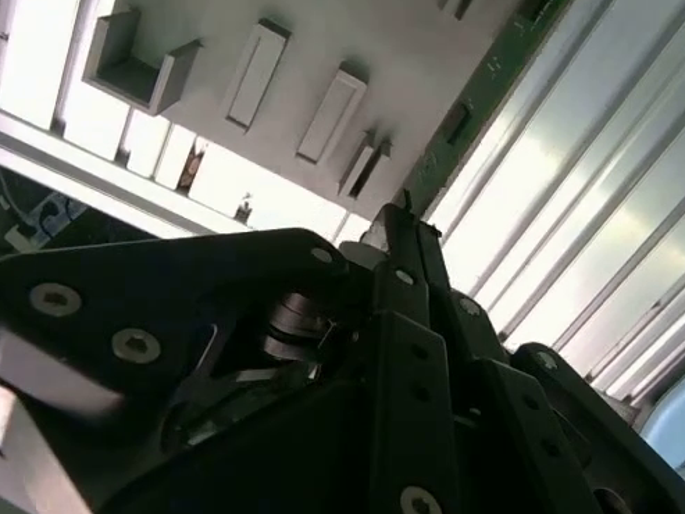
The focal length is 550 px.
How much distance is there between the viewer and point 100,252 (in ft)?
0.290

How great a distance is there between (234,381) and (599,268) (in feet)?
1.030

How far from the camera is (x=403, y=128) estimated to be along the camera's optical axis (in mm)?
313

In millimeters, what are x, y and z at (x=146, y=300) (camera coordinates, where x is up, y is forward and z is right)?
(-7, 84, -29)

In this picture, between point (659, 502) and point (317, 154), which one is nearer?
point (659, 502)

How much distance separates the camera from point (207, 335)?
9.7 centimetres

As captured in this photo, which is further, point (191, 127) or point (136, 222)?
point (136, 222)

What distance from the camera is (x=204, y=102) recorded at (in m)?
0.315

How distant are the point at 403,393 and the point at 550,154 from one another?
27.7 centimetres

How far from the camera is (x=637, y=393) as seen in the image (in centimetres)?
40.3

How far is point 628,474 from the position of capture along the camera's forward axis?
0.316ft

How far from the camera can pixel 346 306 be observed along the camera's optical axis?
4.61 inches

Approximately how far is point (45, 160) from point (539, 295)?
0.331 meters

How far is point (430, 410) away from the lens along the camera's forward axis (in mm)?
82

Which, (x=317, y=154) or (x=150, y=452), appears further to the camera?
(x=317, y=154)

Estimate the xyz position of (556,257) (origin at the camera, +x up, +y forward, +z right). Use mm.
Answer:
(0, 354, 140)

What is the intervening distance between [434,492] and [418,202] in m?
0.116

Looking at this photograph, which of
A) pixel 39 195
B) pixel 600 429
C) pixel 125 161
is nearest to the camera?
pixel 600 429

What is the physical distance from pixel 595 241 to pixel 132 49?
0.296 meters

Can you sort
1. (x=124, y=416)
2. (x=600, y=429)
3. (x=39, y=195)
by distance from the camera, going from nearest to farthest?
1. (x=124, y=416)
2. (x=600, y=429)
3. (x=39, y=195)

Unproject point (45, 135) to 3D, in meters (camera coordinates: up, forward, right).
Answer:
(0.073, 0.339, -0.178)

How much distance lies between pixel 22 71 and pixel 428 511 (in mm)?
349

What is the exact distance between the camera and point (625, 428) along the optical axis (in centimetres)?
10.6
